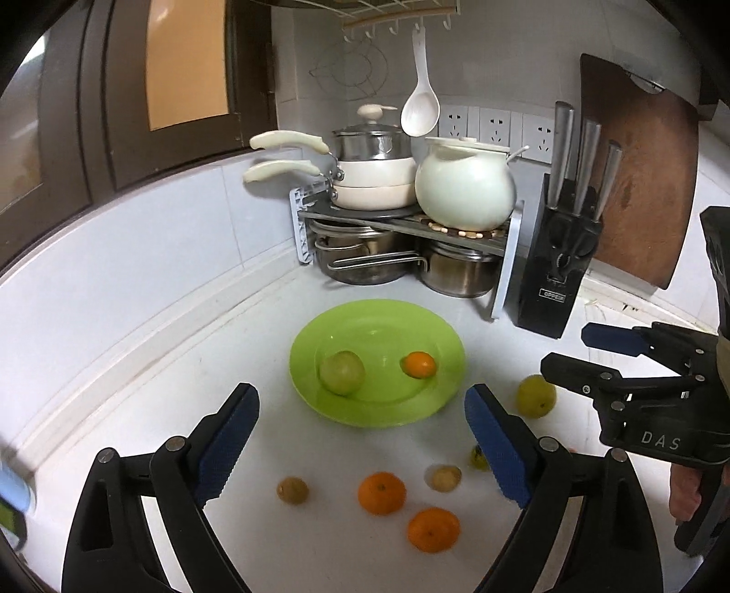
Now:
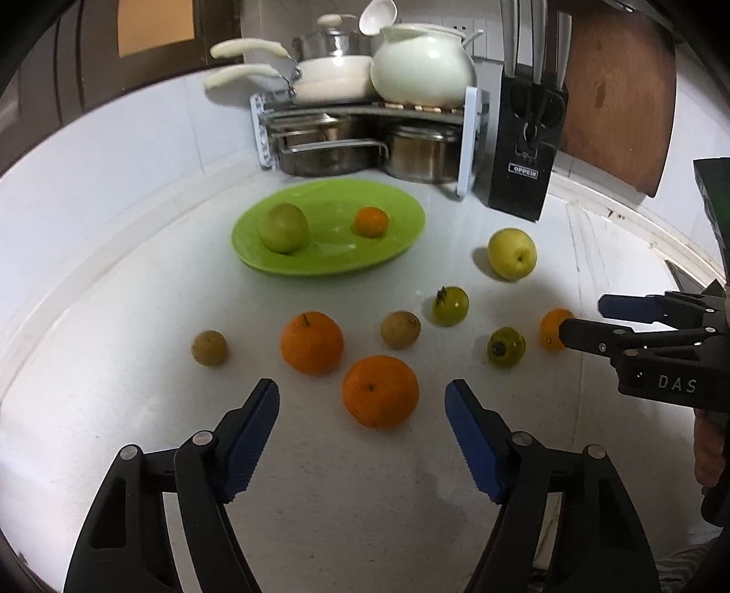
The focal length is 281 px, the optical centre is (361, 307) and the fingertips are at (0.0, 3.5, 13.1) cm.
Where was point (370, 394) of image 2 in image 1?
[430, 538]
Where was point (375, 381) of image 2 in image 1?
[433, 529]
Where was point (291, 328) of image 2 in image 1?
[366, 486]
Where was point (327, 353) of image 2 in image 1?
[396, 506]
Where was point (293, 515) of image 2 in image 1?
out of view
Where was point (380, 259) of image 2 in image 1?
[430, 413]
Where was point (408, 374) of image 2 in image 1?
[454, 521]
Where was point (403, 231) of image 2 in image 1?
[446, 373]
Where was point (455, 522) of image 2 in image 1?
out of view
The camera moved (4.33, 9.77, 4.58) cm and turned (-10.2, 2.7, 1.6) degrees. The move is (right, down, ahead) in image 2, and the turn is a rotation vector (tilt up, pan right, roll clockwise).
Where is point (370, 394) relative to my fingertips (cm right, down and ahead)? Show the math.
Match in image 1: (430, 538)
Lens distortion: too large to triangulate
Depth by eye ≈ 13.8 cm
Right of the camera = (x - centre x) * depth / focal length = (370 - 361) * 13.8 / 281 = 0.4 cm
Down from the camera = (y - centre y) * depth / focal length = (394 - 307) * 13.8 / 281 = 4.3 cm
From the fingertips = (right, down, depth) - fingertips = (0.4, 4.3, 13.8) - (0.0, 3.5, 13.1) = (0.4, 0.8, 0.7) cm
Is that point where the fingertips would close? maybe
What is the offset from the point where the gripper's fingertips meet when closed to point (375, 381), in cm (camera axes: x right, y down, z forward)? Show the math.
Match in image 1: (433, 529)
Lens distortion: too large to triangulate
Depth by eye ≈ 14.1 cm
Right of the camera = (x - centre x) * depth / focal length = (375 - 361) * 14.1 / 281 = 0.7 cm
Down from the camera = (y - centre y) * depth / focal length = (381 - 307) * 14.1 / 281 = 3.7 cm
From the fingertips = (right, down, depth) - fingertips = (0.7, 3.7, 14.1) - (0.0, 3.5, 13.1) = (0.7, 0.2, 1.0) cm
Is that point where the fingertips would close? maybe
